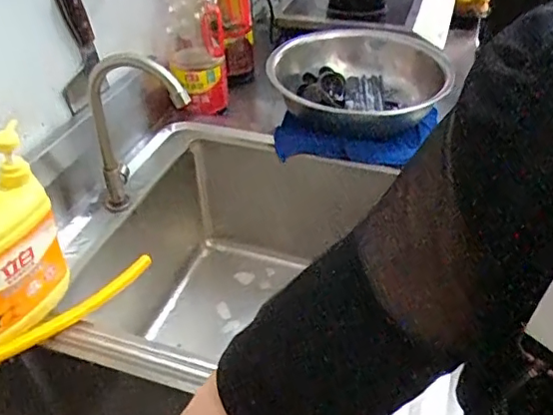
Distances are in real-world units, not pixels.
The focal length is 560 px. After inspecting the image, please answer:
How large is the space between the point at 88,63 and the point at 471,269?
801mm

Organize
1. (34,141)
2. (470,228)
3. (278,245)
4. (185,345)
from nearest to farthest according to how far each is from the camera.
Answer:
(34,141) → (185,345) → (470,228) → (278,245)

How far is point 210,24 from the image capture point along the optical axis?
3.469 feet

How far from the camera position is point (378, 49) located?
1.164 metres

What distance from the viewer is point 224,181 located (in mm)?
1100

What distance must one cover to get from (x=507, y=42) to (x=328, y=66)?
365 millimetres

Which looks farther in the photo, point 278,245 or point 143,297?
point 278,245

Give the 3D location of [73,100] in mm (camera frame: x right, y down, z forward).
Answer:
(-310, -164, 852)

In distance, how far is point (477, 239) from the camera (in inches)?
43.90

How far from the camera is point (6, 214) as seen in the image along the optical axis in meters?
0.604

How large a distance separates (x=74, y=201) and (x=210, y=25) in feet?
1.390

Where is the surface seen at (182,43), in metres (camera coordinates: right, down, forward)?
(-0.193, -0.335, 1.139)

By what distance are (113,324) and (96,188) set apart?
0.284 meters

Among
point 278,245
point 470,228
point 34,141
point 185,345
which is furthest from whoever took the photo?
point 278,245

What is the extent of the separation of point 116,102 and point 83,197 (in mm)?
170

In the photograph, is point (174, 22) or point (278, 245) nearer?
point (174, 22)

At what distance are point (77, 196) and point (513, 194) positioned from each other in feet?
2.726

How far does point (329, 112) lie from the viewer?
1018 mm

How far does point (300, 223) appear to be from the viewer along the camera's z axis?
1284 millimetres

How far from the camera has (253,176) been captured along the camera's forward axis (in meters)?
1.144

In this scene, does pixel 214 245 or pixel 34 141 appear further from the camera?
pixel 214 245

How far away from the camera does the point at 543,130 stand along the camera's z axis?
1135 millimetres

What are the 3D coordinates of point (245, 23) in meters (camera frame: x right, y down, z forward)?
(-0.070, -0.412, 1.247)
